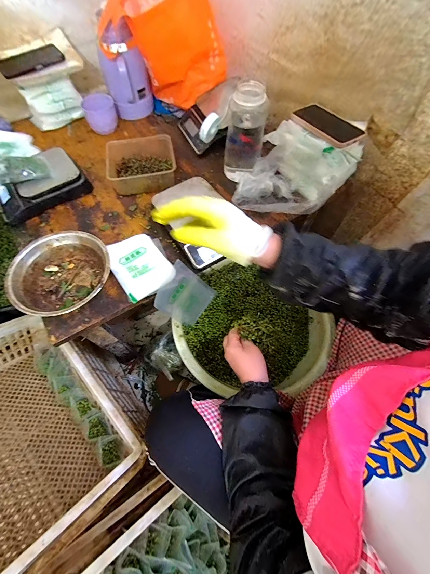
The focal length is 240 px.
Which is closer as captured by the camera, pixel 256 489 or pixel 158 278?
pixel 256 489

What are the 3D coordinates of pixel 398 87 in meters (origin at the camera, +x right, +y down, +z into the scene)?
(0.351, -0.381, 0.501)

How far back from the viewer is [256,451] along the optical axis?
307 mm

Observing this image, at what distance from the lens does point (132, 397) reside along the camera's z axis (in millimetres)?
758

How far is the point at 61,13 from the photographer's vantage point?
0.680m

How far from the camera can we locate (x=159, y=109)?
80.6 cm

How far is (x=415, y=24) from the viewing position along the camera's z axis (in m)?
0.445

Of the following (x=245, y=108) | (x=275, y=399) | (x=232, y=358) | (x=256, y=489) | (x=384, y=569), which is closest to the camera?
(x=384, y=569)

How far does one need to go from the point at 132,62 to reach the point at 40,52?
0.249m

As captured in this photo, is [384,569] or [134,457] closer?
[384,569]

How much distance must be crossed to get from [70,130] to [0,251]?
42.4 cm

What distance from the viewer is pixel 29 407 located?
1.897ft

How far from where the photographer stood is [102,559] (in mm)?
328

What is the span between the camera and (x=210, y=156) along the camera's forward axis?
70.8cm

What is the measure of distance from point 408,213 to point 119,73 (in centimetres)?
80.8

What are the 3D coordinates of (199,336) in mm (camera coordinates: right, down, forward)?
(-40, 122, 567)

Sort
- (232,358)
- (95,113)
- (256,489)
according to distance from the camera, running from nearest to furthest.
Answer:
(256,489)
(232,358)
(95,113)

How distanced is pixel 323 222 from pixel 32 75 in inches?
36.70

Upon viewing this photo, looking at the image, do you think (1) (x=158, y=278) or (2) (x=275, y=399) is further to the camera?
(1) (x=158, y=278)

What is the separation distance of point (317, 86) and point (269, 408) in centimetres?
73.8

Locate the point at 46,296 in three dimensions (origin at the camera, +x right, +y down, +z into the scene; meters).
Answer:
(-0.353, 0.022, 0.481)

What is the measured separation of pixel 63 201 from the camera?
23.87 inches

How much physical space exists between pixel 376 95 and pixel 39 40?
34.53 inches
